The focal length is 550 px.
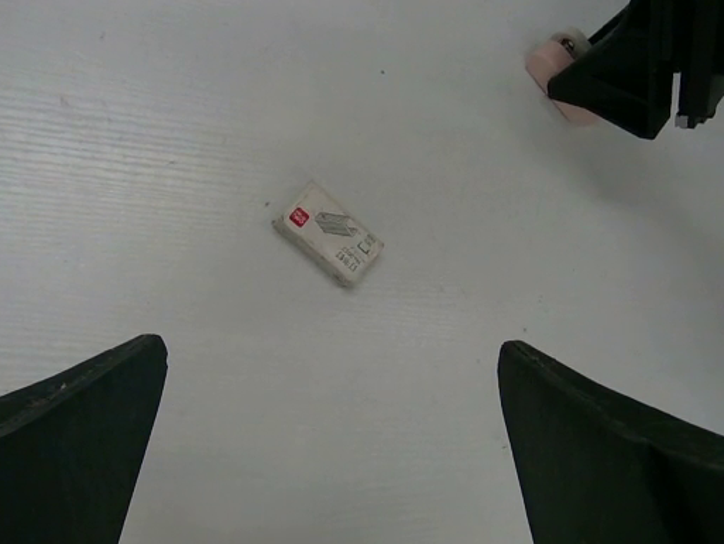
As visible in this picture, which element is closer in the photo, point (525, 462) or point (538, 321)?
point (525, 462)

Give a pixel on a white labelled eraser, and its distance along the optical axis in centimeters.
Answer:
(329,233), 29.6 centimeters

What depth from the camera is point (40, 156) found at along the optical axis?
0.867 ft

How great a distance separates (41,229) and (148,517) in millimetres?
148

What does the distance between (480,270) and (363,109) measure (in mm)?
120

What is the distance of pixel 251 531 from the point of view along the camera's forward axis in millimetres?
276

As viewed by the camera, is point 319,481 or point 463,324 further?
point 463,324

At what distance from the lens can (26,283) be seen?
0.837ft

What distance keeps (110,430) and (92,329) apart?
0.544 ft

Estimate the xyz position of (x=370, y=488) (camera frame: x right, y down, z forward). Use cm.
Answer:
(0.5, 11.9, 30.1)

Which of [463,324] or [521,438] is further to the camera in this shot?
[463,324]

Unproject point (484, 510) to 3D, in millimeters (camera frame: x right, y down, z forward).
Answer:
(73, 141, 323)

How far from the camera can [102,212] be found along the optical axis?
10.67 inches

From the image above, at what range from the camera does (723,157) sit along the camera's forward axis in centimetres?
43.1

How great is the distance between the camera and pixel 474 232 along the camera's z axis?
34.5cm

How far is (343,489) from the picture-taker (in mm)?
295

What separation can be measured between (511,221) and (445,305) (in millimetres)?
74

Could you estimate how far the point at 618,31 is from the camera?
29.8 centimetres
